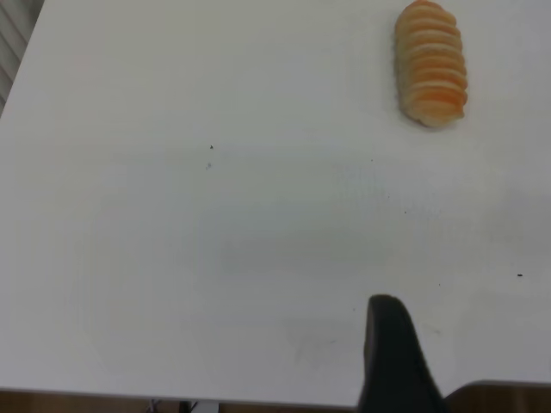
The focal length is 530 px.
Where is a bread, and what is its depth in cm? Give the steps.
Pixel: (430, 62)
Edge pixels: (394, 68), (464, 58)
Span in pixels = sqrt((464 - 394)^2 + (68 - 58)^2) = 71 px
Real span: about 6.9 cm
Depth = focal length * real span / span in pixels = 530 * 6.9 / 71 = 51.5 cm
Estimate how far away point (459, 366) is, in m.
0.421
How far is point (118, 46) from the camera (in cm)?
56.7
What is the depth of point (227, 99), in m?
0.537
